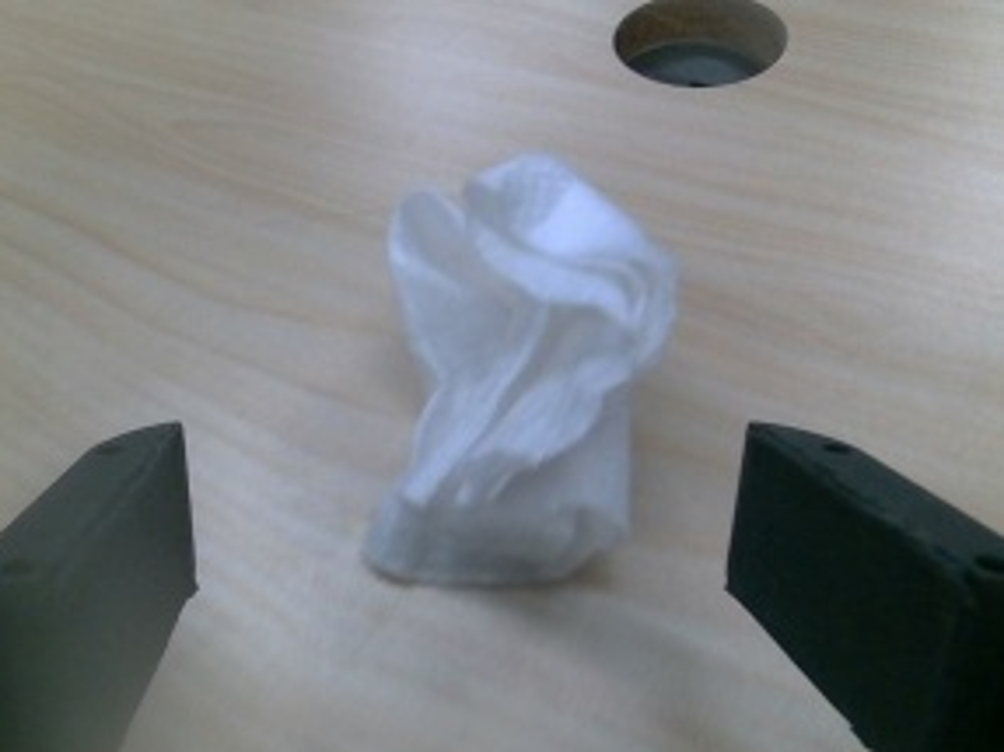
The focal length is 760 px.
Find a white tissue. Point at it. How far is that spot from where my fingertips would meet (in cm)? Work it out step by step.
Where the fingertips would meet: at (454, 463), depth: about 11.2 cm
White tissue: at (533, 271), depth: about 13.5 cm
Forward = object depth - fingertip depth = 13.5 - 11.2 = 2.3 cm
Right of the fingertips: about 1.6 cm
Down from the fingertips: about -3.3 cm
Straight-line distance = sqrt(forward^2 + right^2 + down^2) = sqrt(2.3^2 + 1.6^2 + (-3.3)^2) = 4.3 cm
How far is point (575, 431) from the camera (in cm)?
11.5
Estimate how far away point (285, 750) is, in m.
0.137
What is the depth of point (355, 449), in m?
0.169
